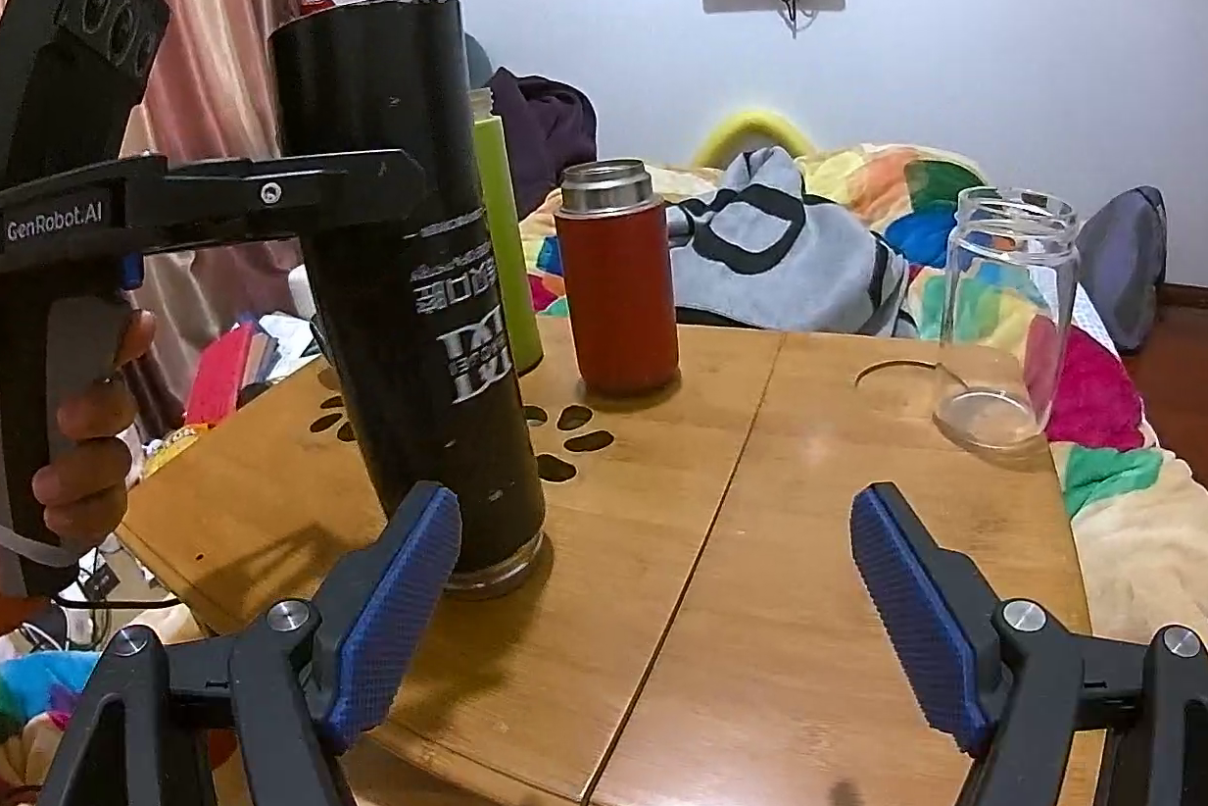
Poking the tall black cup so it moves toward the image's vertical centre line: right or left side?
[a] left
[b] right
Answer:
[a] left
Sweeping your eyes across this photo in one direction, from which side, left or right, should you start so that the red bottle at (611, 227) is seen before the tall black cup?
[a] right
[b] left
Answer:
[a] right
First claim: the green bottle at (529, 326) is closer to the camera than the tall black cup. Second claim: the tall black cup is closer to the camera than the green bottle at (529, 326). Which should be rejected, the first claim or the second claim?
[a] the second claim
[b] the first claim
Answer:
[b] the first claim
